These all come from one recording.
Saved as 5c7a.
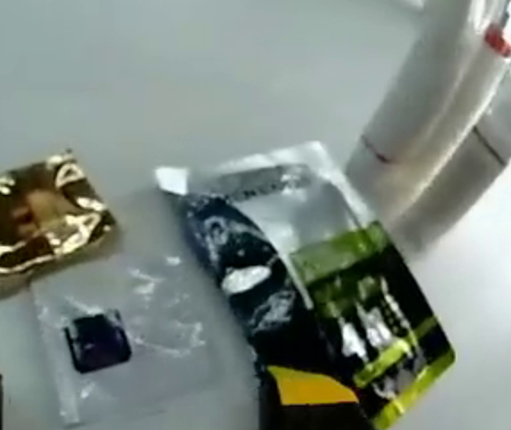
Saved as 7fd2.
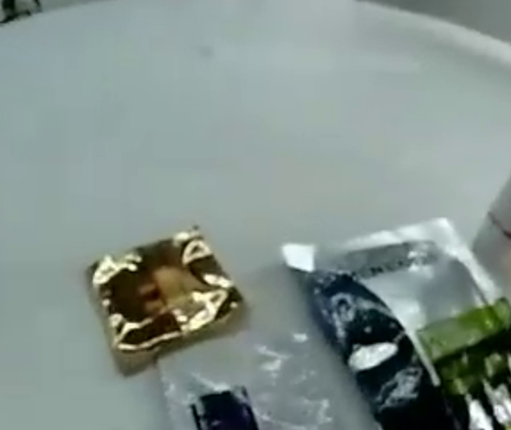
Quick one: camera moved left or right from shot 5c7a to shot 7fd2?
left
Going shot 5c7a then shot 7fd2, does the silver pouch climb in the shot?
no
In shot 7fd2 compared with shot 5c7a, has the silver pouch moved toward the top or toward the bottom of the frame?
toward the bottom
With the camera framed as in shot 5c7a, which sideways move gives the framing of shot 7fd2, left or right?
left
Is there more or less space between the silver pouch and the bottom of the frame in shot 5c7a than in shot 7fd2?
more
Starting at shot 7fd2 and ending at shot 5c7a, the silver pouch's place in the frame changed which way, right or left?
left
